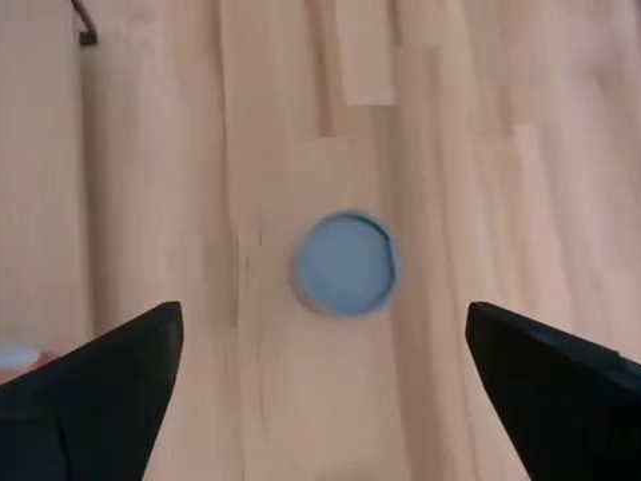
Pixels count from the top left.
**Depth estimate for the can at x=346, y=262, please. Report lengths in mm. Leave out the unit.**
319

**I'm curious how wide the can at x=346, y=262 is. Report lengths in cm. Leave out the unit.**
7.9

